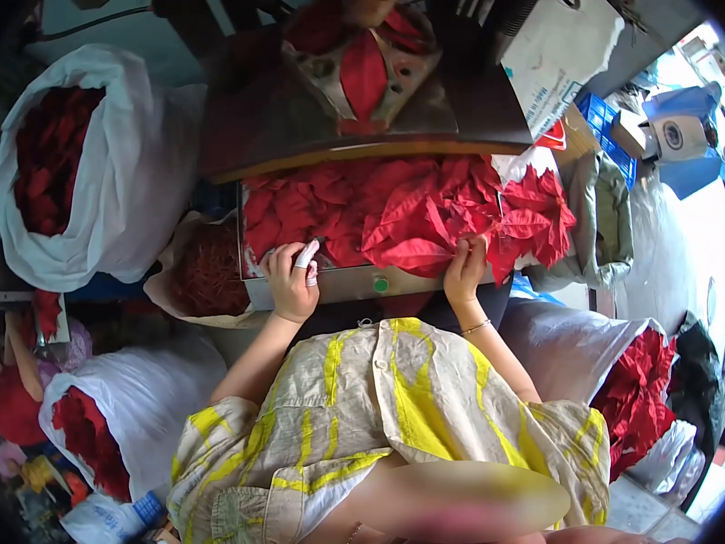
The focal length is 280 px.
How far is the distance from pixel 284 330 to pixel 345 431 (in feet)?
0.877

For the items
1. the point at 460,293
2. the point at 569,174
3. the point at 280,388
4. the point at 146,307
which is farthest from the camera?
the point at 146,307

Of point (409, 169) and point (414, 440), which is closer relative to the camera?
point (414, 440)

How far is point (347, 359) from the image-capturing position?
292 mm

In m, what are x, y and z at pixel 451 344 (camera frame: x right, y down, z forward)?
(0.104, 0.085, 0.306)

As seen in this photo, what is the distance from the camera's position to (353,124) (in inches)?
10.37

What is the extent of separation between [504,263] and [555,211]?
0.202 metres

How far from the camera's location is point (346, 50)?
22.3 centimetres

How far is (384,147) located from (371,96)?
0.102 metres

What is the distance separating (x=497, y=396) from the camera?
0.761 feet

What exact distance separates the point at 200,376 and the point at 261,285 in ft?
2.107

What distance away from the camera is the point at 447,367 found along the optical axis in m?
0.273

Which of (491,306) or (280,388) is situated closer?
(280,388)

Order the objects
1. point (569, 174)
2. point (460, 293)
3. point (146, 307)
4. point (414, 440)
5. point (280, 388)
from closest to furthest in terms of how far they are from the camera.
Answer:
point (414, 440) → point (280, 388) → point (460, 293) → point (569, 174) → point (146, 307)

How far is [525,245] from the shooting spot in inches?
20.25

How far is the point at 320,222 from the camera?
0.467m

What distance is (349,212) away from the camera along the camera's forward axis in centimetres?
46.4

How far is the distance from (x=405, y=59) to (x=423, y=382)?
1.142 ft

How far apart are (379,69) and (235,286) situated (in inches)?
22.28

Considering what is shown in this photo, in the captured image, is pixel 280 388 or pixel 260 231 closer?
pixel 280 388

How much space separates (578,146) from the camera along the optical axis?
0.616m

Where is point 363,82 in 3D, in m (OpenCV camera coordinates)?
(0.002, -0.197, 0.240)

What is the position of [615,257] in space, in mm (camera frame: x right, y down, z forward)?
(754, -42, 569)
